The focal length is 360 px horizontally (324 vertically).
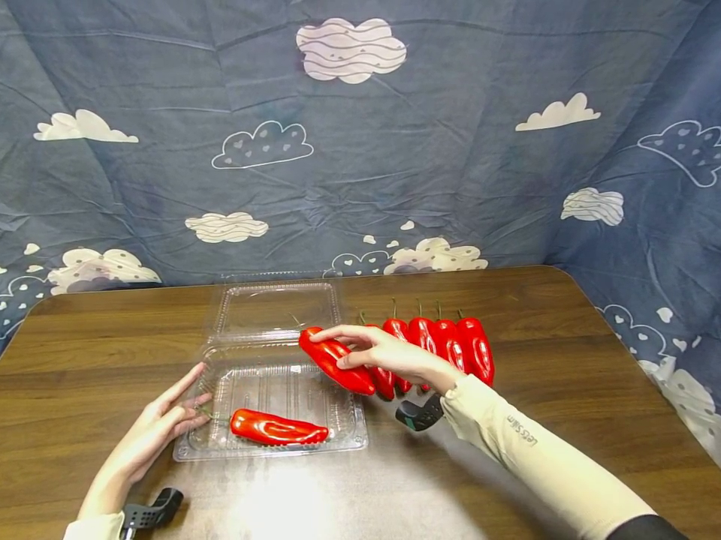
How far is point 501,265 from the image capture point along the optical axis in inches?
28.68

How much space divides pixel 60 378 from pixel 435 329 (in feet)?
1.872

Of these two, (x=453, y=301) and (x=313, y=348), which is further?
(x=453, y=301)

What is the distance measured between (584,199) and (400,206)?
321 mm

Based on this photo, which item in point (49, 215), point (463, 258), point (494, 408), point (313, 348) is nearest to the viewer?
point (494, 408)

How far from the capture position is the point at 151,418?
15.82 inches

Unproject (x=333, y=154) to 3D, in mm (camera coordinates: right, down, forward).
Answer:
(-38, -178, 504)

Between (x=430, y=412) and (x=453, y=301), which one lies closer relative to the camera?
(x=430, y=412)

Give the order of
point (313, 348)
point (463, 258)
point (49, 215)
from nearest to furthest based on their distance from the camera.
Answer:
point (313, 348) < point (49, 215) < point (463, 258)

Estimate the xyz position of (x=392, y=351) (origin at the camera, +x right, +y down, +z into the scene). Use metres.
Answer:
(0.035, 0.102, 0.411)

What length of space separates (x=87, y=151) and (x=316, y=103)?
31.8 centimetres

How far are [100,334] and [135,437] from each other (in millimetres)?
266

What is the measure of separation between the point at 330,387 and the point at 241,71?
18.45 inches

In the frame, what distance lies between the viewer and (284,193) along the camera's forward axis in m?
0.537

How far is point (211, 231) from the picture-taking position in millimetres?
562

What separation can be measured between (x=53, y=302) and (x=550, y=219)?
34.85 inches

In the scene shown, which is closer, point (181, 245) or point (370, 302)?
point (181, 245)

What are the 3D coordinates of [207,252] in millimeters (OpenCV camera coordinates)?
(-260, -33, 596)

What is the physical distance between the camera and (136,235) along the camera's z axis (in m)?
0.559

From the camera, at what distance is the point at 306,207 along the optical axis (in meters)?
0.569

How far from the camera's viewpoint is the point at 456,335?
1.877 ft

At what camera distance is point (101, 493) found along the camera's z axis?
33.7 centimetres

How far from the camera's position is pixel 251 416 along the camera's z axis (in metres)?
0.457
